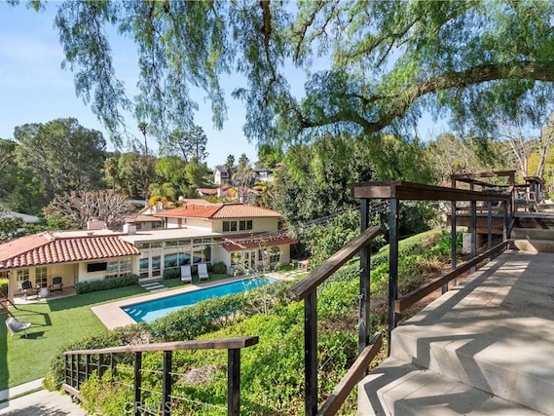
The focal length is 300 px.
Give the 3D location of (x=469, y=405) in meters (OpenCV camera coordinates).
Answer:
(0.95, 0.97, 1.44)

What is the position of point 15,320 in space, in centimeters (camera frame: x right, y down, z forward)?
(-751, 322, 904)

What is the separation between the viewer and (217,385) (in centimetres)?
348

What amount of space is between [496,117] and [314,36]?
11.2 feet

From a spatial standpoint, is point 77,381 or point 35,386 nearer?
point 77,381

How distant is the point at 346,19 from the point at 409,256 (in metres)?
5.19

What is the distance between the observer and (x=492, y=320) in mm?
2117

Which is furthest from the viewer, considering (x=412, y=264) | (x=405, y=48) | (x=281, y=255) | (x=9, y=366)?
(x=281, y=255)

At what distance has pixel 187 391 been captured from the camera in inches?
138

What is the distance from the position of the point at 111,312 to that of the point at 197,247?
6136mm

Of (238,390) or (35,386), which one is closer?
(238,390)

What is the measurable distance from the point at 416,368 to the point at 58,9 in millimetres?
4259

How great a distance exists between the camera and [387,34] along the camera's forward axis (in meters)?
4.75

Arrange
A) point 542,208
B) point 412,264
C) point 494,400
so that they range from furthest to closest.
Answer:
point 542,208 → point 412,264 → point 494,400

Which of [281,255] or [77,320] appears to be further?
[281,255]

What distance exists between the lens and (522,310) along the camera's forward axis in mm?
2271

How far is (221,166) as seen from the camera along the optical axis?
196 ft

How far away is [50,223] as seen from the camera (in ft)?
73.3

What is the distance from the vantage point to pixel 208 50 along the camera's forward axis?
3764 millimetres

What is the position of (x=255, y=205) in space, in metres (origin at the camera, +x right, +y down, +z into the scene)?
(-1.78, -0.25, 25.89)

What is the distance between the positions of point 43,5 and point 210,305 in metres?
7.45

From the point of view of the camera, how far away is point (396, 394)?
1.57m

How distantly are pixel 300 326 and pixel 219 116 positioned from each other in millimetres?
3091
